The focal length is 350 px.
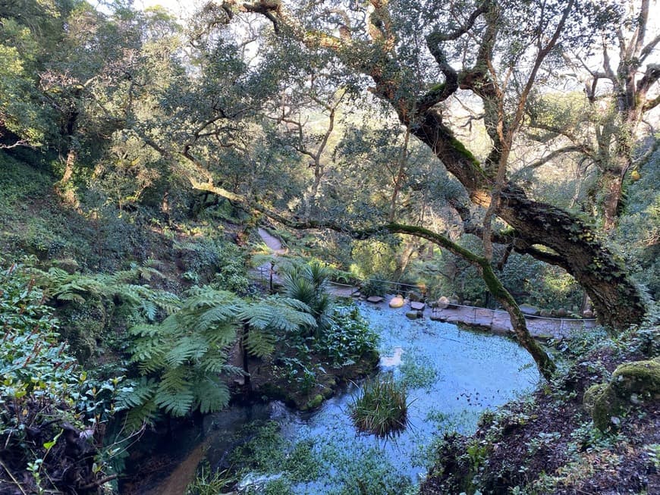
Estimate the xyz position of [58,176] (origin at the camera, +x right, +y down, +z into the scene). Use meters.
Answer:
(-6.06, -1.59, 7.90)

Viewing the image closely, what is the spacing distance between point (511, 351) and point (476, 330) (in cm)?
125

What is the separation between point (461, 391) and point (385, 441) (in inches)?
72.1

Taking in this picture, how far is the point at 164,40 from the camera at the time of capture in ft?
27.7

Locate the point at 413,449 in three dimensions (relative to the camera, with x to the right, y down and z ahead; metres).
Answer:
(1.08, 2.60, 4.56)

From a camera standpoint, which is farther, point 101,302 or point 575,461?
point 101,302

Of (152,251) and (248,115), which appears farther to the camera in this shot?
(152,251)

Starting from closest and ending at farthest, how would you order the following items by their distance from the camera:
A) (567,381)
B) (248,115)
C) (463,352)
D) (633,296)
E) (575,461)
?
1. (575,461)
2. (567,381)
3. (633,296)
4. (248,115)
5. (463,352)

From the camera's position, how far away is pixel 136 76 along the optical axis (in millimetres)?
6828

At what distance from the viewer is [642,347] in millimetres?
3395

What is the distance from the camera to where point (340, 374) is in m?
6.43

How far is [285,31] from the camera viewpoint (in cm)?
507

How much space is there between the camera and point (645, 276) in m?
7.59

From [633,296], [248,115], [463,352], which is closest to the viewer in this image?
[633,296]

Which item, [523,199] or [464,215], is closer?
[523,199]

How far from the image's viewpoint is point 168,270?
820cm

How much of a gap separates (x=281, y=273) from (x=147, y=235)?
341 cm

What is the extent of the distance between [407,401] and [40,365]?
4835 millimetres

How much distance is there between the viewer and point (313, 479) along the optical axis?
13.2ft

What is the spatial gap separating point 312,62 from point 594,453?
5.23 meters

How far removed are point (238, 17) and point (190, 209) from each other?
601cm

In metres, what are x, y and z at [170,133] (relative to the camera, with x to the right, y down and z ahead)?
(-2.49, -1.77, 5.51)

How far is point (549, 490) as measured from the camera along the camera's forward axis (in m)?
1.95
